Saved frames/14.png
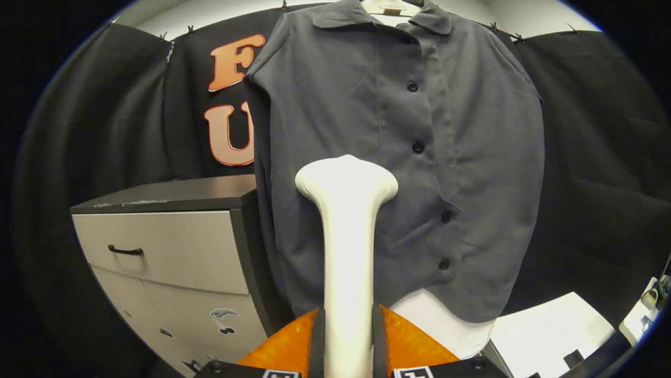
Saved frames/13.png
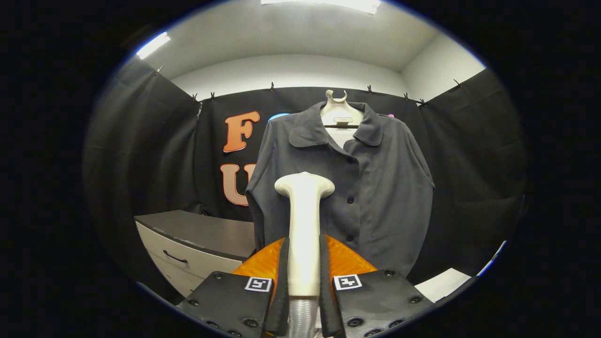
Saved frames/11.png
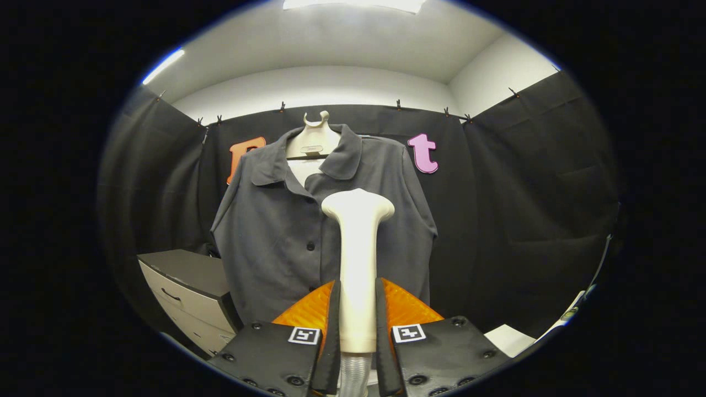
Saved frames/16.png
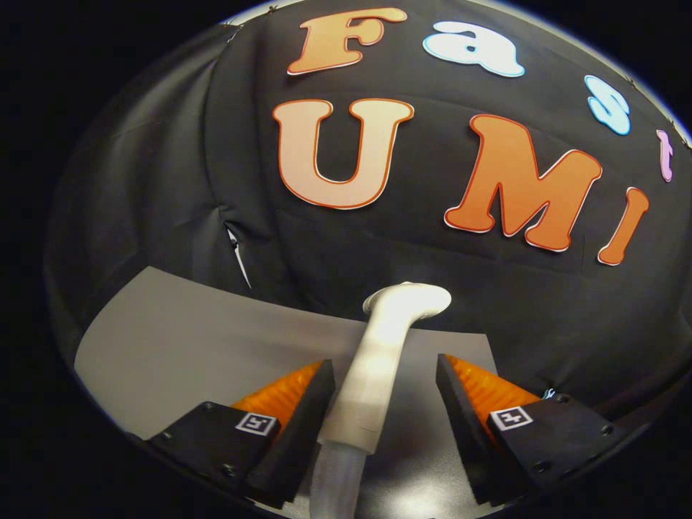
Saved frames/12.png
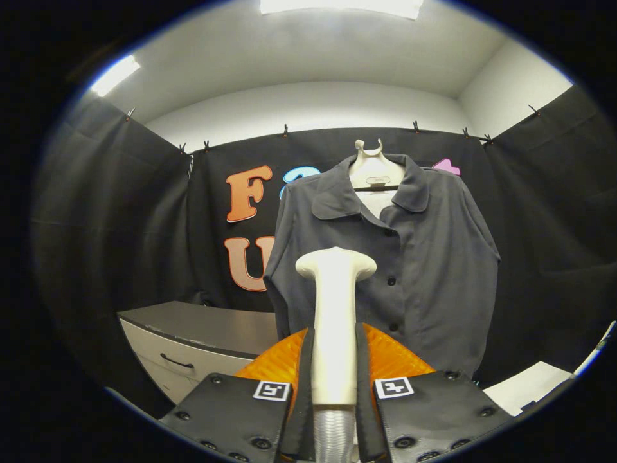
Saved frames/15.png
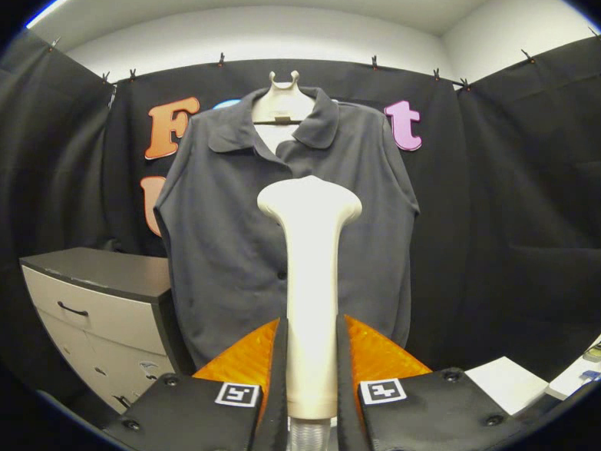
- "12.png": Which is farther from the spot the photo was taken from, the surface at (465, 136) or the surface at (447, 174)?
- The surface at (465, 136)
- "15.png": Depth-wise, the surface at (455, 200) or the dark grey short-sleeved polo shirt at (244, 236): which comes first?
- The dark grey short-sleeved polo shirt at (244, 236)
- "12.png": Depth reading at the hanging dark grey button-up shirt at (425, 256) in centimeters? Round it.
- 35 cm
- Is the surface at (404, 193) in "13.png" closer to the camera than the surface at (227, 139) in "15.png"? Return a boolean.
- True
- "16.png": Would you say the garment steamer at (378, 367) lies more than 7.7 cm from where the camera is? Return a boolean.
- True
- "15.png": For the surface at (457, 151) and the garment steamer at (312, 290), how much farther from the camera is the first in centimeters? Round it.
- 91 cm
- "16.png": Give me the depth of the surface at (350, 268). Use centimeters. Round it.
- 68 cm
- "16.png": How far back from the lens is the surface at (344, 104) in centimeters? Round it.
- 44 cm
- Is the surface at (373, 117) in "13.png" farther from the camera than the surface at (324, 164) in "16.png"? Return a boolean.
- False
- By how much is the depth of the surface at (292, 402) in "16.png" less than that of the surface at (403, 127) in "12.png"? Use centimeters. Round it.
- 111 cm
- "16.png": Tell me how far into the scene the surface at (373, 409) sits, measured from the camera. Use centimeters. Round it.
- 11 cm
